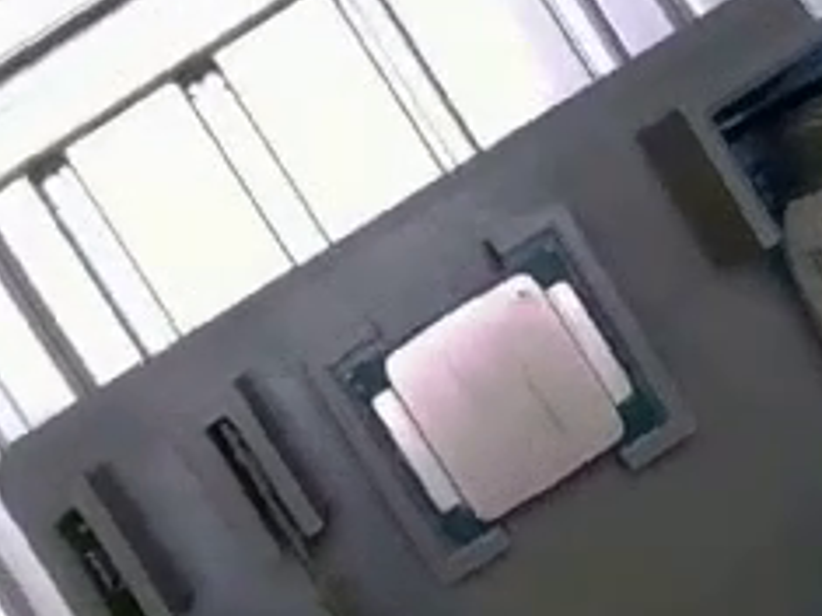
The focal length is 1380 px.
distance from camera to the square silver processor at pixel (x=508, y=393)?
Depth: 28.9 centimetres.
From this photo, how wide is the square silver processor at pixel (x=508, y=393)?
It's about 4.9 centimetres across.
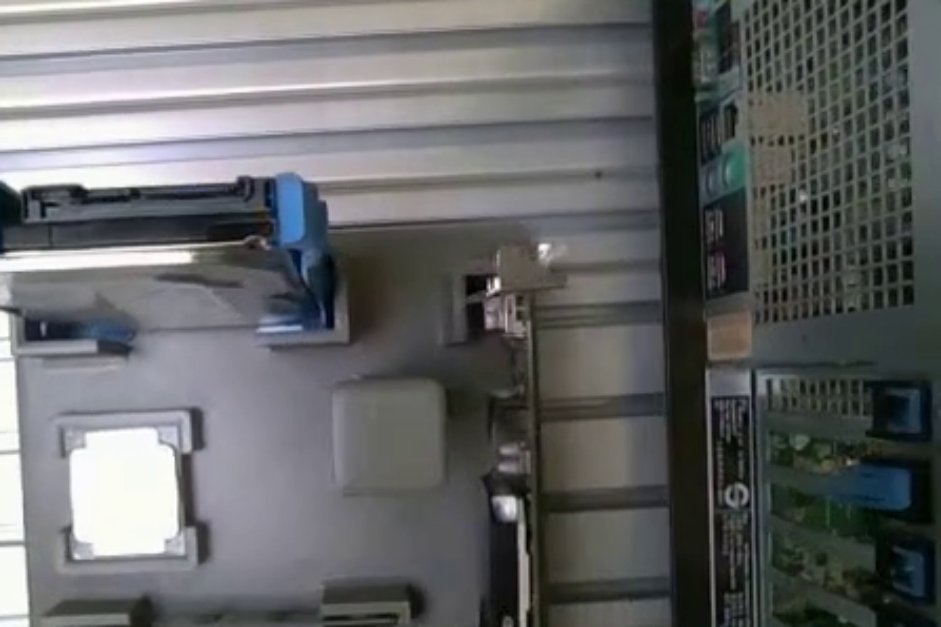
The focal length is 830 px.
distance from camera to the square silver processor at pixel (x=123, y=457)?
Depth: 33.0 centimetres.
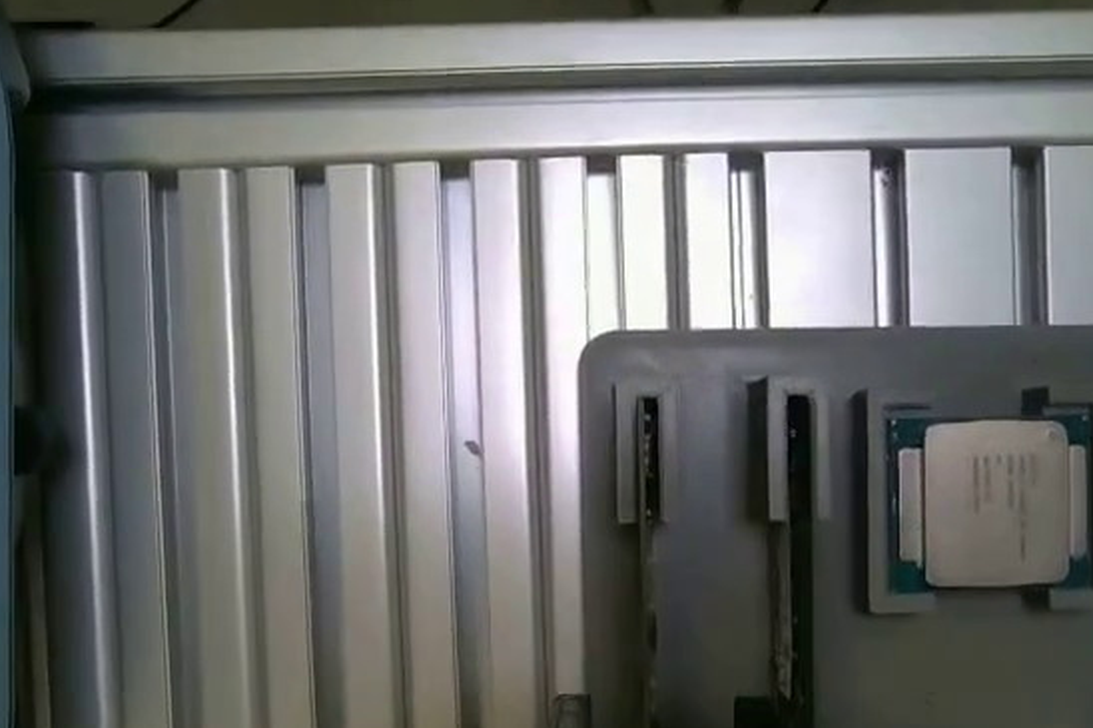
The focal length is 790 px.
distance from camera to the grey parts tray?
Depth: 21.2 centimetres.
